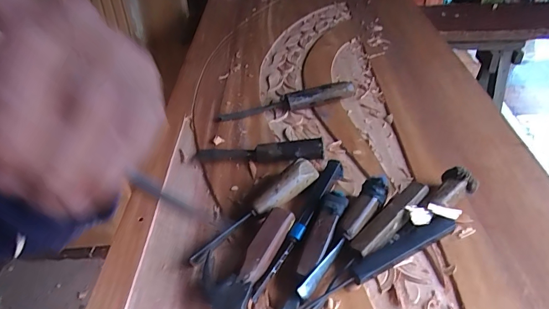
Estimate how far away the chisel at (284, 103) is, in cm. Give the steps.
Endpoints: (216, 121), (354, 86)
True size ≈ 25.4 cm
Apparent size = √((354 - 216)² + (121 - 86)²) = 142 px
Focal length ≈ 380 px
Depth = focal length × true size / apparent size = 380 × 25.4 / 142 = 68.0 cm
